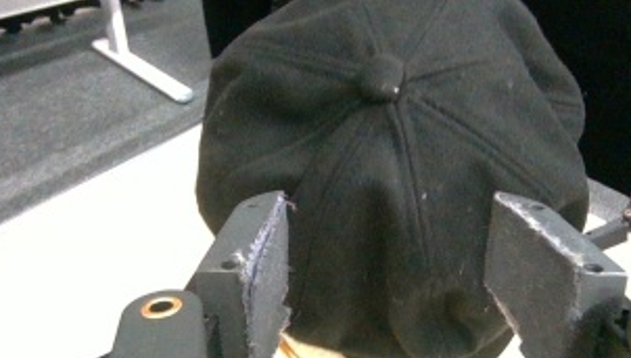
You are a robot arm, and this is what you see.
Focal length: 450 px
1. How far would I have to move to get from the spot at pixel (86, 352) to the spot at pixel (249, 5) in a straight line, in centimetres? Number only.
141.3
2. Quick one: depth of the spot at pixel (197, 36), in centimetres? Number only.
205.7
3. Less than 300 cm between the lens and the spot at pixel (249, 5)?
Yes
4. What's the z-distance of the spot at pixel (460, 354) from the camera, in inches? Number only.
9.2
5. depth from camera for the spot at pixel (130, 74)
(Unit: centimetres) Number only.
176.4
